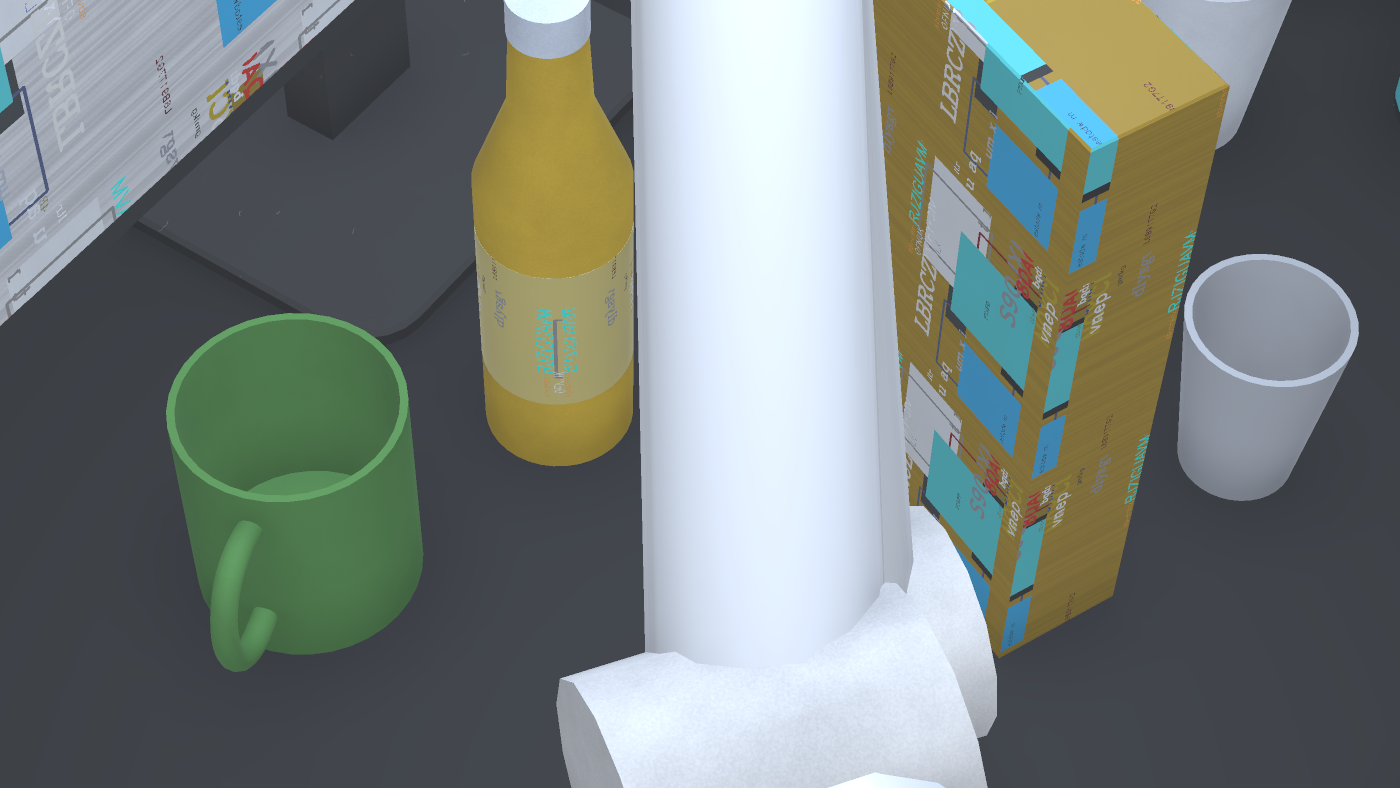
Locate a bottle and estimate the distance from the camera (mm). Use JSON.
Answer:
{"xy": [554, 248], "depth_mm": 1058}

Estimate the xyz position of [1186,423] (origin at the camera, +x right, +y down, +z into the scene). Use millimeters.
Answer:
(191, 12, 1140)

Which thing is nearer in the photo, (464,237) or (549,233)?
(549,233)

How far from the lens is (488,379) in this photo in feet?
3.756

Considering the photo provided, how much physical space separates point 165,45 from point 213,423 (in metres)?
0.144

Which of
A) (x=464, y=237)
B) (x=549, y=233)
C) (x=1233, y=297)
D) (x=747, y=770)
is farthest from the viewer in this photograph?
(x=464, y=237)

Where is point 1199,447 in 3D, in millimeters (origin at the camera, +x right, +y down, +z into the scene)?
(196, 21, 1140)

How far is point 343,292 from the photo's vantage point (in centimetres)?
120.3

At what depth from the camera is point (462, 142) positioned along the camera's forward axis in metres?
1.257

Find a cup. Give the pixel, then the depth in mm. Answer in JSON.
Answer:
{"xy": [1266, 340], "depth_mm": 1152}

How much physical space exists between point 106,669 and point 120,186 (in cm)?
18.4

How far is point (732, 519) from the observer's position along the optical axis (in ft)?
2.420

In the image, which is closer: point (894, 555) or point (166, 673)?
point (894, 555)

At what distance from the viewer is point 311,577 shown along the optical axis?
3.492ft

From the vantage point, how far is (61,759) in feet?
3.518

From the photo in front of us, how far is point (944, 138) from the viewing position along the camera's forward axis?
966 mm

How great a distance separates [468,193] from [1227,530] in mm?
350

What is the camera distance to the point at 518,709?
42.89 inches

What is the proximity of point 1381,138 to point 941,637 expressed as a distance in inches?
17.57
